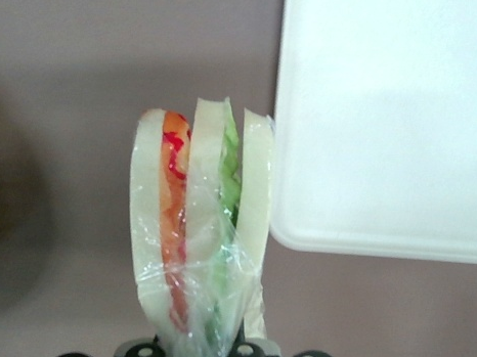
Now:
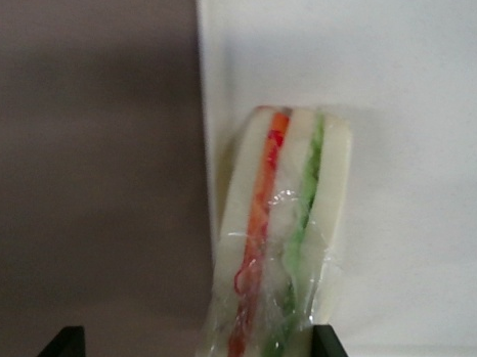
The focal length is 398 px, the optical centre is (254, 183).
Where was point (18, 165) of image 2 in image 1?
[140, 68]
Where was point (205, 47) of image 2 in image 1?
out of view
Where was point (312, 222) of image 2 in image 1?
moved
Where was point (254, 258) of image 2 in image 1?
moved
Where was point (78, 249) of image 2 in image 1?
hidden
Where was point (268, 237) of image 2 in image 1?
moved
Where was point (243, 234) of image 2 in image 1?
moved
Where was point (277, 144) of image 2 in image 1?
moved
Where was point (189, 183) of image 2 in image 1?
[261, 91]
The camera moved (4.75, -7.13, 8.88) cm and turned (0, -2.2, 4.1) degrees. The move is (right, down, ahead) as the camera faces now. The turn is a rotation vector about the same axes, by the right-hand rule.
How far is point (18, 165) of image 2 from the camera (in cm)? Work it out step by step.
Same point in image 1: (140, 68)
Lens distortion: small
Without the rotation = (140, 68) rotated by (0, 2.2, -4.1) degrees = (149, 77)
Disparity in x = 149 − 18 = 131 px
Pixels from centre = 149 − 254 = -105 px
Depth = (focal length × move right − pixels from centre × move ahead) ÷ disparity = (398 × 4.75 − (-105) × 8.88) ÷ 131 = (1890.5 − (-932.4)) ÷ 131 = 2822.9 ÷ 131 = 21.5 cm
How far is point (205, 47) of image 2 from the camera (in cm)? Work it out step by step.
Same point in image 1: out of view, so can't triangulate
Depth by eye ≈ 18.7 cm
